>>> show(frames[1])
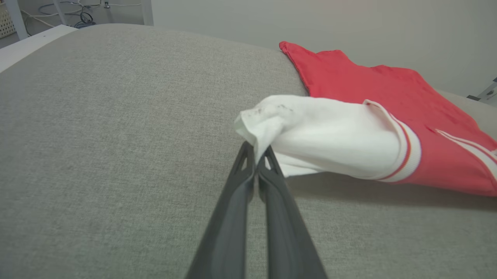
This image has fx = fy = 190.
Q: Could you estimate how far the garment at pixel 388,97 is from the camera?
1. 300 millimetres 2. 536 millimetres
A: 1.
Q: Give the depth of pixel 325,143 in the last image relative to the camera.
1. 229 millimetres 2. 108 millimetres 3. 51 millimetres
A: 2.
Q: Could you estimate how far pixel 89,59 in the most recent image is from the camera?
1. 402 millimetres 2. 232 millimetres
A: 2.
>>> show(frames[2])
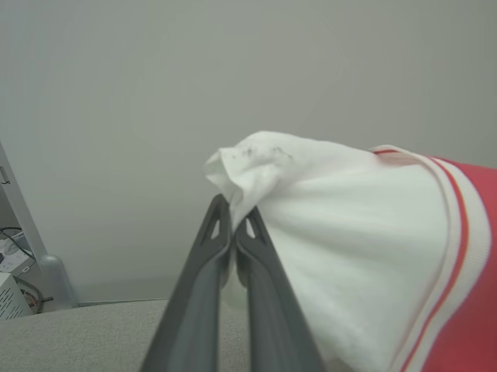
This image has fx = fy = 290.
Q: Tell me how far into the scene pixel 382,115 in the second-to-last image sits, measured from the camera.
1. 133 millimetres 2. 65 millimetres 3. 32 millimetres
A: 1.
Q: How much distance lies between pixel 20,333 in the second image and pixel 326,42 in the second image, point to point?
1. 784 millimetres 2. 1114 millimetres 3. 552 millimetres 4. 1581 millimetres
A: 3.
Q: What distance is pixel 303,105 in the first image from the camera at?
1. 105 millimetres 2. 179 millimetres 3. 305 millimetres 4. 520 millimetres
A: 1.
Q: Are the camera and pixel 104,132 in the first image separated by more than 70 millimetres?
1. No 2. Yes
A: 2.
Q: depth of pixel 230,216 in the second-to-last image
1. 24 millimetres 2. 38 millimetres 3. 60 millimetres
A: 3.
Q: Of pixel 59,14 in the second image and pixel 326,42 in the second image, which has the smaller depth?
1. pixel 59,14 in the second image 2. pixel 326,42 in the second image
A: 1.
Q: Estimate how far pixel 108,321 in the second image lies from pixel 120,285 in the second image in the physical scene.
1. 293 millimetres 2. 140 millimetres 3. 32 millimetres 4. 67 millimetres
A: 1.
